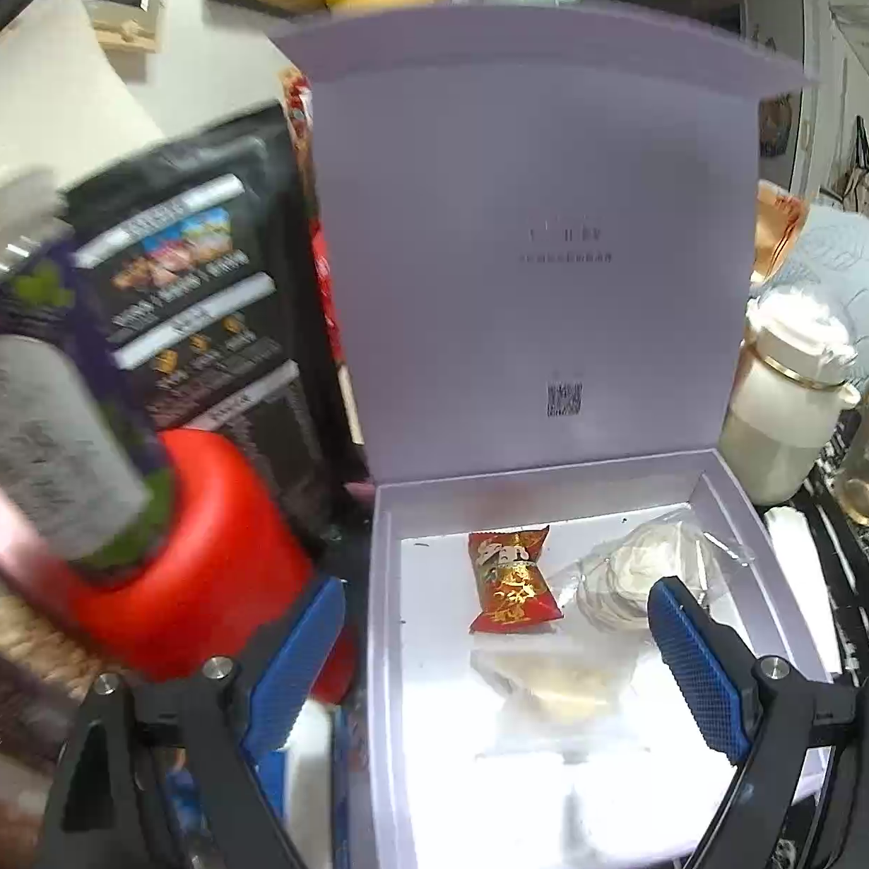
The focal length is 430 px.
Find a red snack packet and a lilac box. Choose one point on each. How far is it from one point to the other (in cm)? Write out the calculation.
Red snack packet: at (511, 582), depth ≈ 23.0 cm
Lilac box: at (740, 517), depth ≈ 23.6 cm
Difference in the image plane ≈ 14.7 cm
Depth difference = 23.6 - 23.0 = 0.6 cm
Total distance = sqrt(difference in the image plane^2 + depth difference^2) = sqrt(14.7^2 + 0.6^2) = 14.7 cm
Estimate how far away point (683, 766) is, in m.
0.173
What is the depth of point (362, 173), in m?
0.152
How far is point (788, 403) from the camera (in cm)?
22.5
